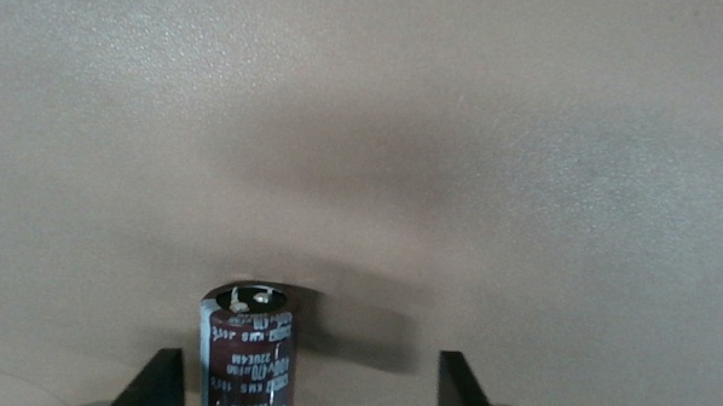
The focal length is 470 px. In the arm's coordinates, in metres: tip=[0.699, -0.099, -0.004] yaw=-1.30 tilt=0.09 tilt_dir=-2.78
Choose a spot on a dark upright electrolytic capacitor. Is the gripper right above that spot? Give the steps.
Dark upright electrolytic capacitor: pixel (249, 371)
Going straight down, the gripper lands at: (310, 377)
Gap right in the image ≈ -0.016 m
Gap up in the image ≈ 0.019 m
Image right, in the arm's axes = (cos(yaw), sin(yaw)) = (cos(-1.30), sin(-1.30)) = (0.267, -0.964)
Image up, in the arm's axes = (-sin(yaw), cos(yaw)) = (0.964, 0.267)
Move = gap right · image right + gap up · image up = -0.016 · (0.267, -0.964) + 0.019 · (0.964, 0.267) = (0.014, 0.020) m
Target = tip + move = (0.699, -0.099) + (0.014, 0.020) = (0.713, -0.079) m
Length of the move = √(0.014² + 0.020²) = 0.024 m
Lined up (within 0.02 m)? 0.024 ≥ 0.02, so no
